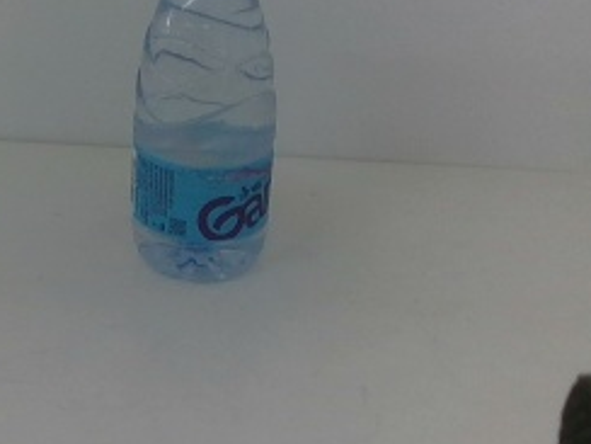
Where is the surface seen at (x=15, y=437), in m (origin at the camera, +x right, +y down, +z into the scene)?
(-0.104, 0.081, 0.402)

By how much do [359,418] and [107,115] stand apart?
27.6 cm

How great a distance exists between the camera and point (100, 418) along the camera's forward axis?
1.373ft

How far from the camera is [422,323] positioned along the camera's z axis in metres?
0.505

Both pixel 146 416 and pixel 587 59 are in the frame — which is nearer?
pixel 146 416

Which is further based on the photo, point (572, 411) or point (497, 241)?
point (497, 241)

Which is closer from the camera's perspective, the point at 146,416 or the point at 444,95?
the point at 146,416

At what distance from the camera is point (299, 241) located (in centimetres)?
56.3

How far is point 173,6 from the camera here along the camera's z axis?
1.563 ft

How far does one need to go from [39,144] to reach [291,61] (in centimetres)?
15.8

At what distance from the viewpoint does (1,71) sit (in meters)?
0.617

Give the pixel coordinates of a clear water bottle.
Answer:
(211, 95)

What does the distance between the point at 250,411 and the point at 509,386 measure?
0.110 meters

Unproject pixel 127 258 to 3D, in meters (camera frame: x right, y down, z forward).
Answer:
(-0.082, 0.018, 0.530)

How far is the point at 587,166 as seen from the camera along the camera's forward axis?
0.672 meters

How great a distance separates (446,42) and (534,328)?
0.621ft

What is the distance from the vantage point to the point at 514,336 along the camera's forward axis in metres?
0.505

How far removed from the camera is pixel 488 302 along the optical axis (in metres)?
0.529
